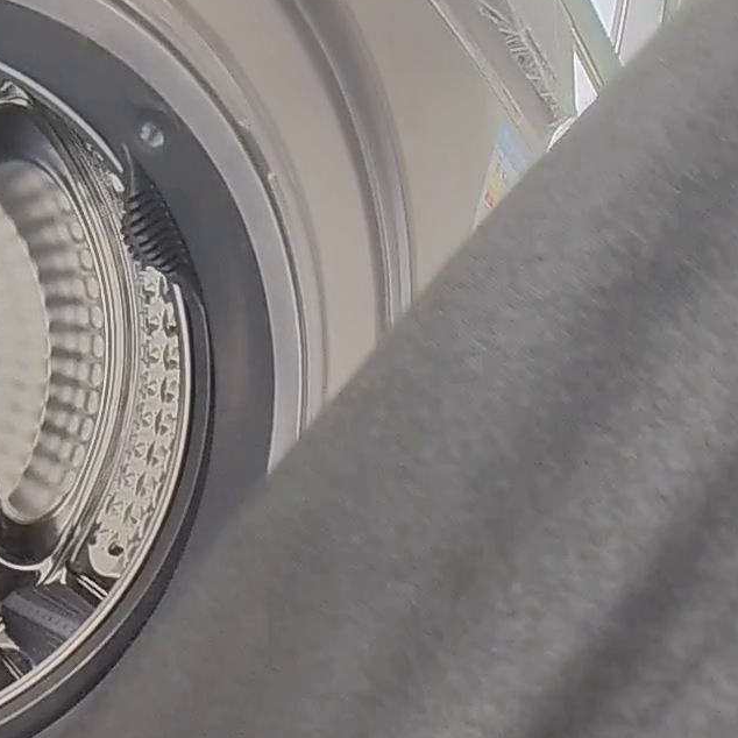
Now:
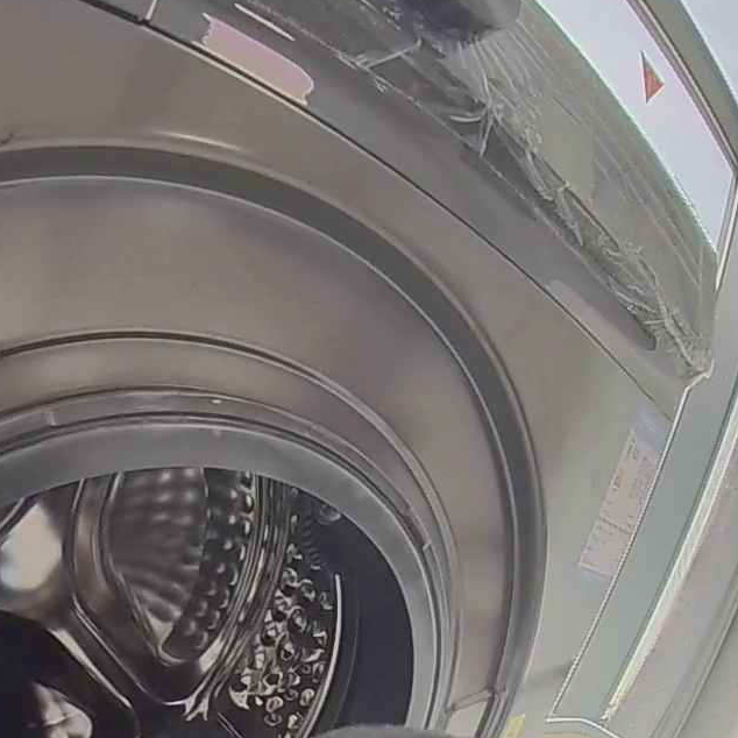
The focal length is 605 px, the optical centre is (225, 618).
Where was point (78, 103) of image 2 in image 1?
out of view
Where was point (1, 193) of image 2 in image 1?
out of view
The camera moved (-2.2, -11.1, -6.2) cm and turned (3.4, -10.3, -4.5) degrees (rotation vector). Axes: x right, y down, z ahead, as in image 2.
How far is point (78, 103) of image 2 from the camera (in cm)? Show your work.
Match in image 1: out of view, so can't triangulate
Depth: about 11.9 cm
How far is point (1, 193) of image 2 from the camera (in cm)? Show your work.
Match in image 1: out of view, so can't triangulate
Depth: about 12.5 cm
